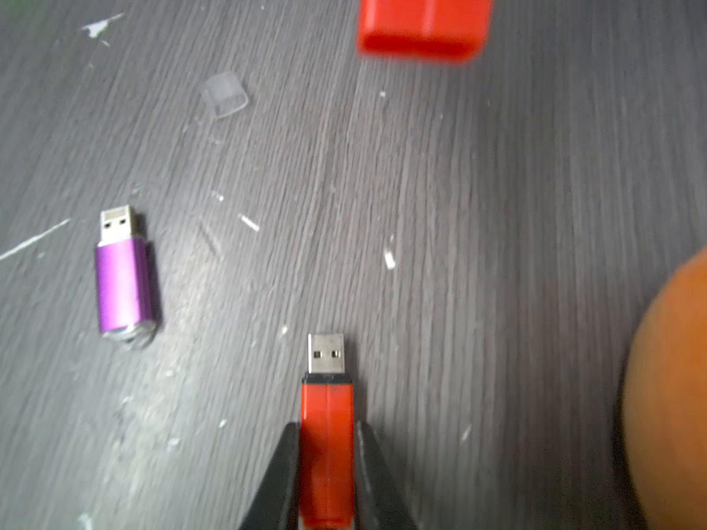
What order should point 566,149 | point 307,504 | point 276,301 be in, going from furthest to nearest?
point 566,149 > point 276,301 > point 307,504

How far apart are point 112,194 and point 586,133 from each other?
204 millimetres

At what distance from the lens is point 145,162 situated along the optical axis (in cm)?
12.2

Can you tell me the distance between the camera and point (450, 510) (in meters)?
0.096

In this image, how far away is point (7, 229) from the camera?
0.111 meters

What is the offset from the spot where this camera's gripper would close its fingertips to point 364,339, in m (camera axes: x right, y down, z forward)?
(0.011, -0.026, 0.014)

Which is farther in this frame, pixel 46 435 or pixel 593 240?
pixel 593 240

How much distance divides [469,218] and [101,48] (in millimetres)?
189

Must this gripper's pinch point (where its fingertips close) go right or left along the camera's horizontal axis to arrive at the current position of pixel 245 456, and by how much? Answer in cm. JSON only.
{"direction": "left", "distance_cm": 2.9}

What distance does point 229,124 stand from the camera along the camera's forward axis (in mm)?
129

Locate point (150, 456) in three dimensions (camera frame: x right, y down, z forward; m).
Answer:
(-0.069, 0.061, 0.095)

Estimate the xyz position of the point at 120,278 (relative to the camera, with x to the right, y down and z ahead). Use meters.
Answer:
(-0.085, 0.004, 0.102)

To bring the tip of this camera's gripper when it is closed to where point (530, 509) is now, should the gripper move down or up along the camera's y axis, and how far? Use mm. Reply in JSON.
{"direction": "down", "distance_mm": 21}

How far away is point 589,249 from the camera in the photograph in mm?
122

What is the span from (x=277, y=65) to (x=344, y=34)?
1.41 inches

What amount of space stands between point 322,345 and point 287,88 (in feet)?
0.356

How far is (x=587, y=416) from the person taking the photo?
0.106 m

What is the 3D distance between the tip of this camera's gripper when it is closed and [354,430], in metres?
0.007

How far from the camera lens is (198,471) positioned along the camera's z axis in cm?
9.4

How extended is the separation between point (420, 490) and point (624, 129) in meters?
0.159

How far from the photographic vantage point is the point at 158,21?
142mm

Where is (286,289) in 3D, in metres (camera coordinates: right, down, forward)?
(-0.026, 0.009, 0.111)

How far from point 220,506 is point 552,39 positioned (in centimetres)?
22.7

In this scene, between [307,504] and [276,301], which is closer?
[307,504]

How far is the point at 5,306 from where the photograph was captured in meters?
0.104

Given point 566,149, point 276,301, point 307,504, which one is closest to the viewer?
point 307,504
